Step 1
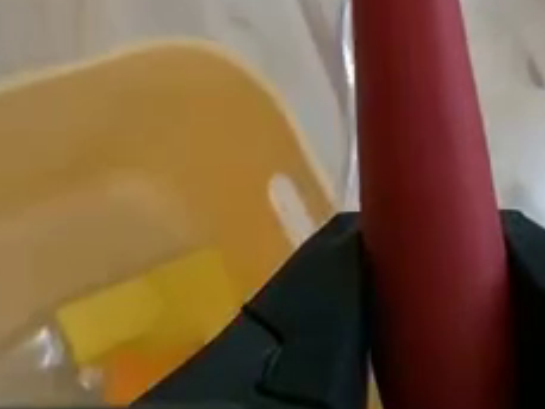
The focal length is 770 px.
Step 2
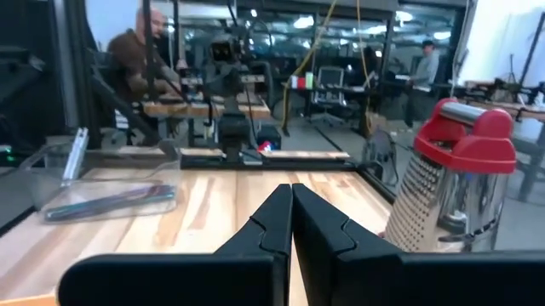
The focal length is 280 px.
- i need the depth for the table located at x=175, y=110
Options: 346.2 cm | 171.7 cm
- 171.7 cm
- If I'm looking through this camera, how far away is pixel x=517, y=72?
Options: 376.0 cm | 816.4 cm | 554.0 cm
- 376.0 cm
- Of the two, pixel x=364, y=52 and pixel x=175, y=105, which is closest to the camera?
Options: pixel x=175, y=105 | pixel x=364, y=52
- pixel x=175, y=105
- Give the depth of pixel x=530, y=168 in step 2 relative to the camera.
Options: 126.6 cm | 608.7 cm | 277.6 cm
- 277.6 cm
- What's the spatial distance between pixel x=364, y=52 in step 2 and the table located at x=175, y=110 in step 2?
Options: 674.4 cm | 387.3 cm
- 387.3 cm
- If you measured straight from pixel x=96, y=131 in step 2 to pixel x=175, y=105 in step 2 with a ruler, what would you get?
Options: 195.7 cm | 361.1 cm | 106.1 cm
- 106.1 cm
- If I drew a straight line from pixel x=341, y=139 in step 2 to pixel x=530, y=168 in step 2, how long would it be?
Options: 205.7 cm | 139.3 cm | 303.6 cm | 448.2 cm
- 205.7 cm
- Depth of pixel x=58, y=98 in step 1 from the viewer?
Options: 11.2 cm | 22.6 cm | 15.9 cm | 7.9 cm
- 22.6 cm
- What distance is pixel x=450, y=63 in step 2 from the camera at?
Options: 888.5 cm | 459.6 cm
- 459.6 cm
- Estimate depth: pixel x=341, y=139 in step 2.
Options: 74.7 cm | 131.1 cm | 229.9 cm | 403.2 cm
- 403.2 cm
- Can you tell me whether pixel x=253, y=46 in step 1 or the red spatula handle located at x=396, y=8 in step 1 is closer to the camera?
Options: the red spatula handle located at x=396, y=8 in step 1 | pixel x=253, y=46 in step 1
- the red spatula handle located at x=396, y=8 in step 1
